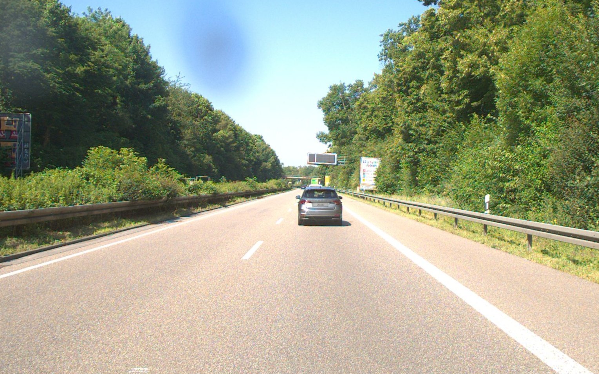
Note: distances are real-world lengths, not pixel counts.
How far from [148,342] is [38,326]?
4.97ft

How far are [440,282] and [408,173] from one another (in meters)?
39.1

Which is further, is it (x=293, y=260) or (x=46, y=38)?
(x=46, y=38)

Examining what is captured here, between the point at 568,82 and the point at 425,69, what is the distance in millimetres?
27302

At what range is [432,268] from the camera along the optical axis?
12.0 metres

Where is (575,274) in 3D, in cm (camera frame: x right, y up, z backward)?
(505, -152, -1134)

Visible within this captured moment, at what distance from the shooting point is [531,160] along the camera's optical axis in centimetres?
2163

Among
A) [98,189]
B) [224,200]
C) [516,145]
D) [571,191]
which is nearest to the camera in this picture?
[571,191]

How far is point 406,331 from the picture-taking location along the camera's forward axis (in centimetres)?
672

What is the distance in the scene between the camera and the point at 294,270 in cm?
1150

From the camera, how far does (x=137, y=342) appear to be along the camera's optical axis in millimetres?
6239

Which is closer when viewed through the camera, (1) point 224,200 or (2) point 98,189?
(2) point 98,189

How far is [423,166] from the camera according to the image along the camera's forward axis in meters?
43.8

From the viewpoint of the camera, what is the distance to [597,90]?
15.1 meters

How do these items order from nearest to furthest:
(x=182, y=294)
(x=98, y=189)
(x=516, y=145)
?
(x=182, y=294)
(x=98, y=189)
(x=516, y=145)

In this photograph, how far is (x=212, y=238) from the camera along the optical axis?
1831cm

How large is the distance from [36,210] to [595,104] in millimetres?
15171

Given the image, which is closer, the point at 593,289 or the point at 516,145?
the point at 593,289

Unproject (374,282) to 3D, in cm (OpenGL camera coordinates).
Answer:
(123, -148, -1024)

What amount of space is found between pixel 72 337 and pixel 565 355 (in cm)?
481

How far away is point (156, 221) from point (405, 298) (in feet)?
57.4

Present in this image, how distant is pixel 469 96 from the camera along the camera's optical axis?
147 feet

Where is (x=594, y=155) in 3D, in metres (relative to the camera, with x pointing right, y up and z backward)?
(7.64, 0.78, -16.01)
